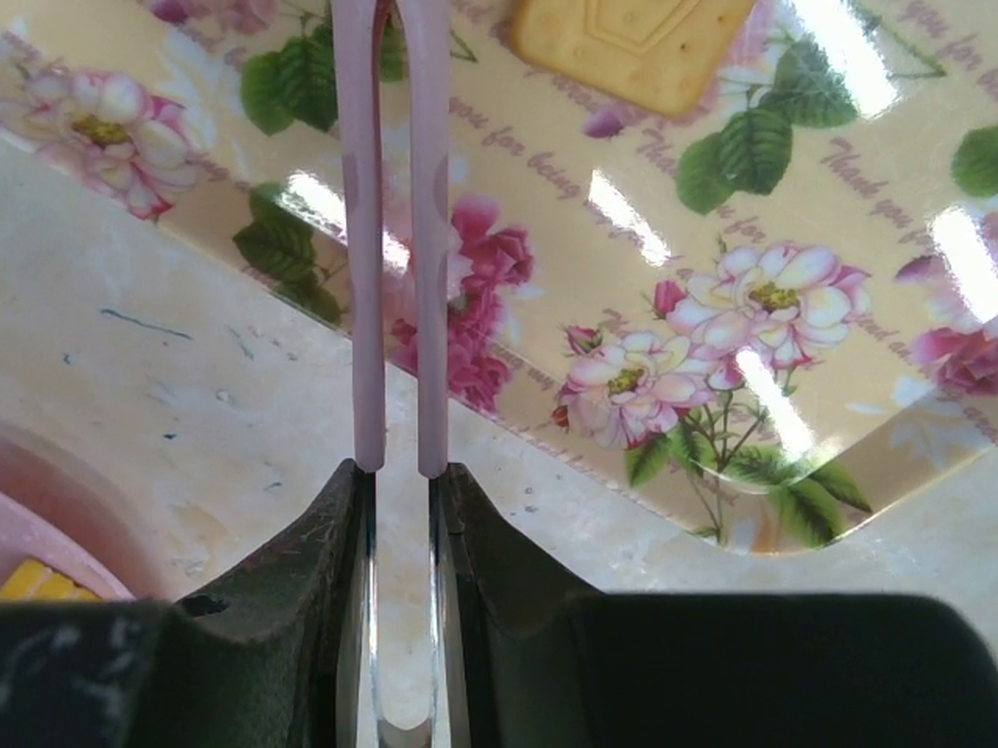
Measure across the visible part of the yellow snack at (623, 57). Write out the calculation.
Real size ≈ 3.6 cm
Endpoints: (520, 57), (722, 57)
Size in the image = 722 - 520 = 202 px
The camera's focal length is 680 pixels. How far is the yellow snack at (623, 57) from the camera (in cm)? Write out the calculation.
Depth = focal length · real size / size in the image = 680 · 3.6 / 202 = 12.1 cm
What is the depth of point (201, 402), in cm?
19.2
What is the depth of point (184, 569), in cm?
23.8
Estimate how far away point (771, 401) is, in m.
0.17
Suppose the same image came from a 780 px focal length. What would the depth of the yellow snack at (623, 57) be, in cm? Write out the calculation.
Depth = focal length · real size / size in the image = 780 · 3.6 / 202 = 13.9 cm
